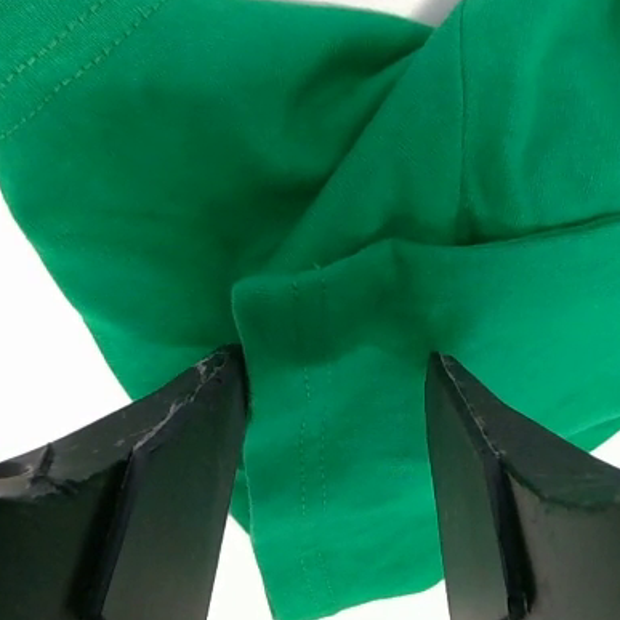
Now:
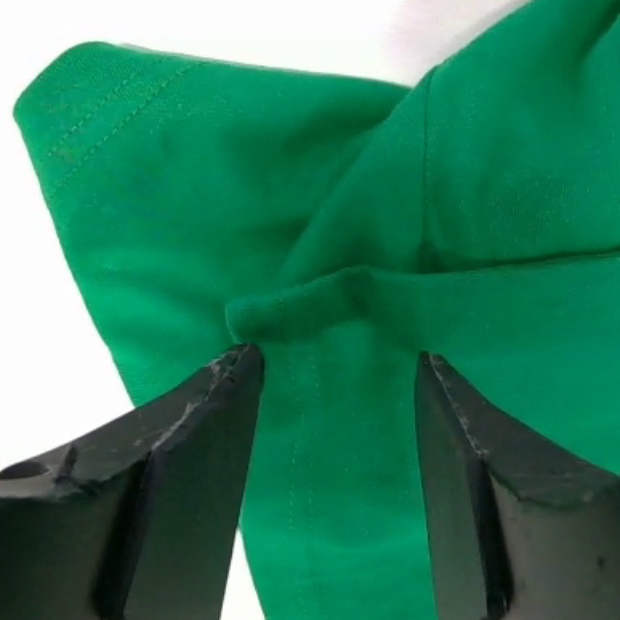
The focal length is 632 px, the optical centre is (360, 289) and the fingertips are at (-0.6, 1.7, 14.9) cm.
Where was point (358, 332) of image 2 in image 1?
[380, 309]
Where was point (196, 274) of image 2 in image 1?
[182, 241]
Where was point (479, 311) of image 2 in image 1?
[522, 279]
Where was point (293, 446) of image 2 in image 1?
[301, 425]
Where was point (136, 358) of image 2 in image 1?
[114, 327]
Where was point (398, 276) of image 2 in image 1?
[432, 249]
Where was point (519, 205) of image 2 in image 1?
[571, 166]
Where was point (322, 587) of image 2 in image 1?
[325, 554]
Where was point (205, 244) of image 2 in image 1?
[193, 206]
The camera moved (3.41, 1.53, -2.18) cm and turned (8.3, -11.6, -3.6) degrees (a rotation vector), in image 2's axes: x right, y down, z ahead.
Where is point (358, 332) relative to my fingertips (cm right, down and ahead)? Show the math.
In image 1: (380, 309)
Lens distortion: small
With the camera's turn undone = (380, 309) rotated by (-8.3, 11.6, 3.6) degrees = (508, 409)
Disparity in x = 508 − 358 = 150 px
Pixels from centre = 508 − 360 = 148 px
Depth = (focal length × move right − pixels from centre × move ahead) / disparity = (632 × 3.41 − 148 × (-2.18)) / 150 = (2155.12 − (-322.64)) / 150 = 2477.76 / 150 = 16.5 cm
Right of the camera = (x − centre x) × depth / focal length = (358 − 360) × 16.5 / 632 = -0.1 cm
Down from the camera = (y − centre y) × depth / focal length = (332 − 289) × 16.5 / 632 = 1.1 cm
Offset = (right, down, depth) − fingertips = (-0.1, 1.1, 16.5) − (-0.6, 1.7, 14.9) = (0.5, -0.6, 1.6) cm
Is that point where the fingertips would close? maybe
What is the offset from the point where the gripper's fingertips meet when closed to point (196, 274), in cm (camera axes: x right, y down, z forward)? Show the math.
In image 1: (182, 241)
Lens distortion: small
With the camera's turn undone = (182, 241) rotated by (-8.3, 11.6, 3.6) degrees = (315, 326)
Disparity in x = 315 − 196 = 119 px
Pixels from centre = 315 − 360 = -45 px
Depth = (focal length × move right − pixels from centre × move ahead) / disparity = (632 × 3.41 − (-45) × (-2.18)) / 119 = (2155.12 − 98.1) / 119 = 2057.02 / 119 = 17.3 cm
Right of the camera = (x − centre x) × depth / focal length = (196 − 360) × 17.3 / 632 = -4.5 cm
Down from the camera = (y − centre y) × depth / focal length = (274 − 289) × 17.3 / 632 = -0.4 cm
Offset = (right, down, depth) − fingertips = (-4.5, -0.4, 17.3) − (-0.6, 1.7, 14.9) = (-3.9, -2.1, 2.4) cm
Is that point where the fingertips would close? no
